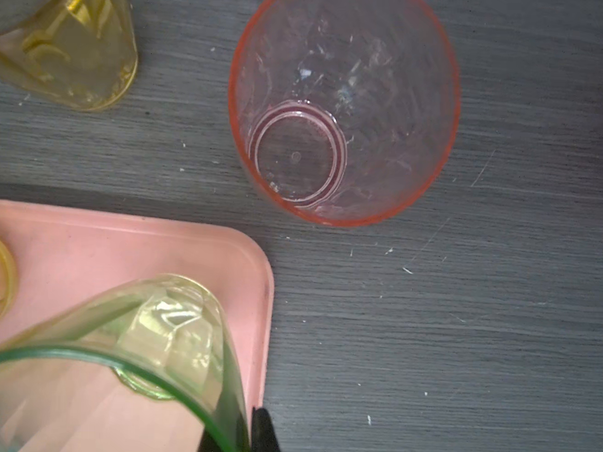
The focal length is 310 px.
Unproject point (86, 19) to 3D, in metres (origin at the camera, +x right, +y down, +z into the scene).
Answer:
(-0.082, -0.074, 0.110)

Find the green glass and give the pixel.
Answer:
[164, 333]

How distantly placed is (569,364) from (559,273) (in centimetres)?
6.2

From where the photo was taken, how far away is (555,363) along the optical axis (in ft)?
0.80

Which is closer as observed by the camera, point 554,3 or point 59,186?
point 59,186

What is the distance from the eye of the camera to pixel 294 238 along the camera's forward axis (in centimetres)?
20.3

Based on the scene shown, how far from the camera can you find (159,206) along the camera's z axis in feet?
0.60

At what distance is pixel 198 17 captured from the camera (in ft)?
0.63

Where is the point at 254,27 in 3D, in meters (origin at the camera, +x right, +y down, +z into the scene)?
(-0.017, -0.064, 0.110)

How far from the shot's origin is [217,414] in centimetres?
7.7

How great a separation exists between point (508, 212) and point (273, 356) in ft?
0.61

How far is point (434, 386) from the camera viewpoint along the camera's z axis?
224mm

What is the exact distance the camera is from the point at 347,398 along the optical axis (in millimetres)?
209

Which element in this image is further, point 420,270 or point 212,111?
point 420,270

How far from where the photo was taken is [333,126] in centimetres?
20.8

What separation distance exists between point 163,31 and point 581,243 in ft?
1.02

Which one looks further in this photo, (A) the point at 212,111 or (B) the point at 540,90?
(B) the point at 540,90

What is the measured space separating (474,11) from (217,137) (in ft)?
0.61
